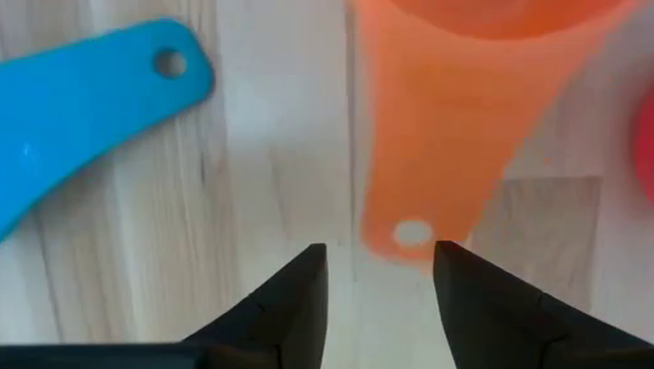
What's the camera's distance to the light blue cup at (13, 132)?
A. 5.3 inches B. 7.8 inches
A

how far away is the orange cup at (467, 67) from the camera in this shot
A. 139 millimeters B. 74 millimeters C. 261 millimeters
A

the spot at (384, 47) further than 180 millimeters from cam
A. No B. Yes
A

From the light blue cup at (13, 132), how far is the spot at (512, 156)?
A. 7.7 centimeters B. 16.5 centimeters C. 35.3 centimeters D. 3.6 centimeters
B

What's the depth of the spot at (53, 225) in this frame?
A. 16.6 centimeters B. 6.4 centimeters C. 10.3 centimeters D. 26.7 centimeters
A

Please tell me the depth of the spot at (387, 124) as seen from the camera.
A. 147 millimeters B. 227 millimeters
A

